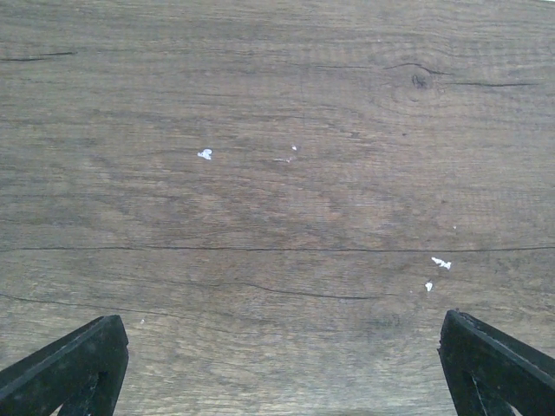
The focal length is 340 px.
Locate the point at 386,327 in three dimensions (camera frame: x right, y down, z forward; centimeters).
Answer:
(7.1, 7.8, 22.7)

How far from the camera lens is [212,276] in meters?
0.22

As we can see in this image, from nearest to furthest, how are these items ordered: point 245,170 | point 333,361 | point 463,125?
point 333,361 < point 245,170 < point 463,125

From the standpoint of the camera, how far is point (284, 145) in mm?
247

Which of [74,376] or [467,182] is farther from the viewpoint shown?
[467,182]

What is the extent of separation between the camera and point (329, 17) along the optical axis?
10.81 inches

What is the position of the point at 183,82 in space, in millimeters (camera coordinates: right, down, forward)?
(-72, -94, 249)

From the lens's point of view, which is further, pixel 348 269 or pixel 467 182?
pixel 467 182

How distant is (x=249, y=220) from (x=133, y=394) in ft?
0.42

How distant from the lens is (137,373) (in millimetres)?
205

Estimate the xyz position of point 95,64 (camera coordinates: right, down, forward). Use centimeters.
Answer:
(-13.5, -10.6, 24.4)

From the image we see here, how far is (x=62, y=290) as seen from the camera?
0.21 metres

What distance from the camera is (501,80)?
0.28 meters

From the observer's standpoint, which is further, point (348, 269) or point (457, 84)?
point (457, 84)

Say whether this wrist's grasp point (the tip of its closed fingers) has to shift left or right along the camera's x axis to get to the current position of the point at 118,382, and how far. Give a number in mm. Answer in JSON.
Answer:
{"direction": "left", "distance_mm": 44}

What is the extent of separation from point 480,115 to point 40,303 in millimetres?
343

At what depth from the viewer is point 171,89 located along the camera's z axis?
247 millimetres

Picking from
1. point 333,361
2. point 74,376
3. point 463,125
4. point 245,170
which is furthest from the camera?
point 463,125

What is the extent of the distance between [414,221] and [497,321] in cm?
8.9

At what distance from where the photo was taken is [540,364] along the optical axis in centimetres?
6.3

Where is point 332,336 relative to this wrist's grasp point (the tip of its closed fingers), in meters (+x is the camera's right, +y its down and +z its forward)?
(0.033, 0.048, 0.127)

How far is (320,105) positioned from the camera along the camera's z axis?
257 mm

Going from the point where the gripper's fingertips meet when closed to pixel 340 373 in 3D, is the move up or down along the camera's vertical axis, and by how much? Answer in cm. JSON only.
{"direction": "down", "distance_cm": 7.0}

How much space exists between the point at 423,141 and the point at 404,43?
0.09 metres

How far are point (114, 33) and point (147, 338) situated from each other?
0.722 ft

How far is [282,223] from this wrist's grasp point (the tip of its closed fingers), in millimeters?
142

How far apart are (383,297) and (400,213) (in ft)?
0.20
